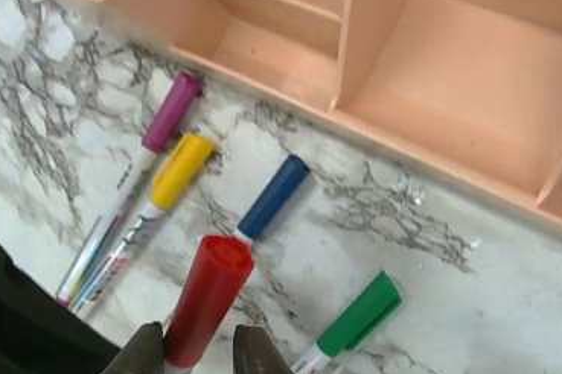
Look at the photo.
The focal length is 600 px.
Laterally, the pen at <381, 300> lies away from the gripper tips by 6.9 cm to the right.
Laterally, the red cap at <221, 266> lies away from the gripper tips by 0.5 cm to the right.
Laterally, the orange plastic organiser at <523, 53> lies away from the gripper tips by 11.2 cm to the right.
Along where the gripper points, the separation between its tips and the orange plastic organiser at <523, 53> is 10.8 cm.
The pen at <381, 300> lies ahead of the gripper tips, along the gripper axis, by 6.1 cm.
